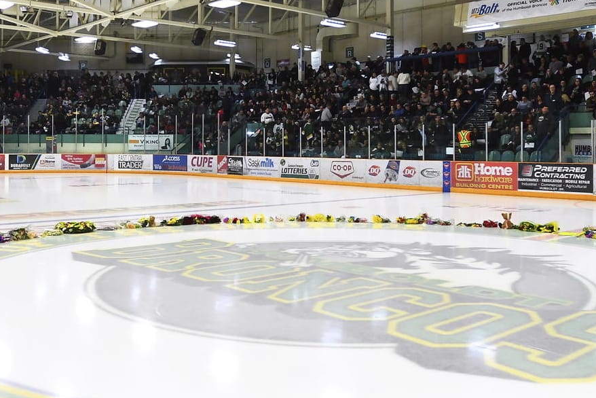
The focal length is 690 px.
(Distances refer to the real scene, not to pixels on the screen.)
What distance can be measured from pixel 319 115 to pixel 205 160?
5687 mm

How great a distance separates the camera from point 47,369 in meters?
4.45

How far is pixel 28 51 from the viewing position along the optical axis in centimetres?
4282

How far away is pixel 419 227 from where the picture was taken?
39.1 feet

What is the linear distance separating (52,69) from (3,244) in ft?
131

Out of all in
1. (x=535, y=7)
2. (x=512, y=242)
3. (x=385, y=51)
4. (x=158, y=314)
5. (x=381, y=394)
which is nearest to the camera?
(x=381, y=394)

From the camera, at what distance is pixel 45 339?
16.7ft

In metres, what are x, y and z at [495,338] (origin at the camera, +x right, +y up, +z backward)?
(1.46, -1.02, -5.19)

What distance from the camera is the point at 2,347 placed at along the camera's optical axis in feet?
16.2

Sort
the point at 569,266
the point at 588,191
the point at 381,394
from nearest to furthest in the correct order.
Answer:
1. the point at 381,394
2. the point at 569,266
3. the point at 588,191

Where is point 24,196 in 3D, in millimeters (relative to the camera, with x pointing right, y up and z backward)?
(-7456, 84, -18711)

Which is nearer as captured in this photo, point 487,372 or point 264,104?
point 487,372

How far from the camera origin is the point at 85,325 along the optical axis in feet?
18.0

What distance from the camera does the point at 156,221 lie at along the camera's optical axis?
12497 mm

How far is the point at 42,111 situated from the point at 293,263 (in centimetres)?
3045

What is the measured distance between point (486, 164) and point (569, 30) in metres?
9.53

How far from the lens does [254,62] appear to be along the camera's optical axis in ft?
145

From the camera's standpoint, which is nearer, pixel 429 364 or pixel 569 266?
pixel 429 364

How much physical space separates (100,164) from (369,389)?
31.5 meters

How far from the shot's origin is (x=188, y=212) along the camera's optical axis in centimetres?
1464

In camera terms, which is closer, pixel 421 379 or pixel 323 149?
pixel 421 379

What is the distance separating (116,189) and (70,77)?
25318 millimetres

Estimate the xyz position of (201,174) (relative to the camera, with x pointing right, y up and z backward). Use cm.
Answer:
(-438, 115, -3096)
